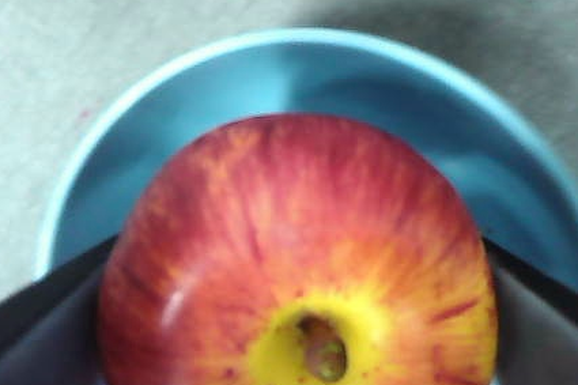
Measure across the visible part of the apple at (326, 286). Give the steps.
Physical size: about 6.4 cm
Edge pixels: (101, 286), (491, 286)
Apparent size = 491 - 101 = 390 px
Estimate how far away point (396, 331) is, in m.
0.091
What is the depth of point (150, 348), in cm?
9.0
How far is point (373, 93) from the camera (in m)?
0.154
